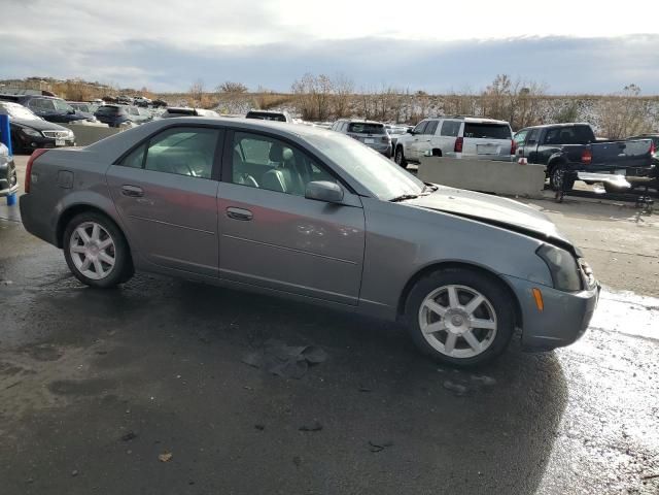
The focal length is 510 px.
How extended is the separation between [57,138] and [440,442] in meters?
17.3

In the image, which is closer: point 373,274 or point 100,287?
point 373,274

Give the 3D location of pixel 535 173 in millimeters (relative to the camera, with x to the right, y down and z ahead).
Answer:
(5377, -1918, 13188)

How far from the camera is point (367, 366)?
138 inches

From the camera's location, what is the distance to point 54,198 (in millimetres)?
4578

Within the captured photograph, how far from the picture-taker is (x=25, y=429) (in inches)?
104

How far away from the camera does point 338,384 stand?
3262mm

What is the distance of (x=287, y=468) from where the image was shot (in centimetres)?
246

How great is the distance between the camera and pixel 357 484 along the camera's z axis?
2.38 metres

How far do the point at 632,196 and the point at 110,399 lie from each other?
506 inches

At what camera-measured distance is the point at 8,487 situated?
2.25 m

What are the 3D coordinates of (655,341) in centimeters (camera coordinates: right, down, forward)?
(275, 80, 428)

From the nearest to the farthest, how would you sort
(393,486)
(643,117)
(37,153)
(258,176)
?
(393,486)
(258,176)
(37,153)
(643,117)

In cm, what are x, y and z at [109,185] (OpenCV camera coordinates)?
(-188, -53, 432)

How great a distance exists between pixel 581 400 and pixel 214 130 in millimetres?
3361

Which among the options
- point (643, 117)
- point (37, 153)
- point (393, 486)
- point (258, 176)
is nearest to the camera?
point (393, 486)

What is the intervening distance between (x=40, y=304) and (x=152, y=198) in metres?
1.31

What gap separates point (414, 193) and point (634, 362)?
2116 mm

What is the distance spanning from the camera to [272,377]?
3.29 meters

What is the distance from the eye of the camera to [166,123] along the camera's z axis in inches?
171

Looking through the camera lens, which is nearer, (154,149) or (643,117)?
(154,149)

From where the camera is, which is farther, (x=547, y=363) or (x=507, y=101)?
(x=507, y=101)

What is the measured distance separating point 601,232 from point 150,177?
7925 millimetres
